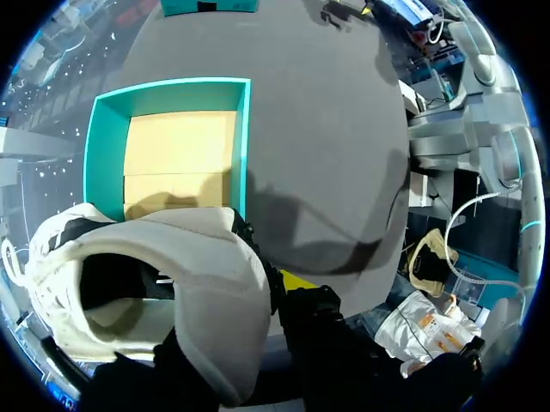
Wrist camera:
distance camera to point (410, 288)	71 centimeters
distance camera to point (359, 247)	50 centimeters
distance camera to point (339, 95)	42 centimeters
distance camera to point (265, 90)	38 centimeters
distance camera to point (239, 103)	31 centimeters
